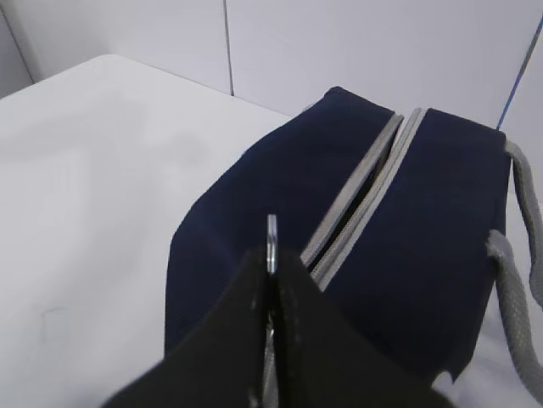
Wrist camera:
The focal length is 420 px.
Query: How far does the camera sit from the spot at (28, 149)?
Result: roughly 618 millimeters
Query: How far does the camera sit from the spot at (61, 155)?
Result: roughly 601 millimeters
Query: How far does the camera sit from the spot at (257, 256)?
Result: roughly 109 millimeters
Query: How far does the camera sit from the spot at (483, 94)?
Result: roughly 479 millimeters
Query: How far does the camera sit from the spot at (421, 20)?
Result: roughly 472 millimeters
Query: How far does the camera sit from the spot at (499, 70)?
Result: roughly 453 millimeters
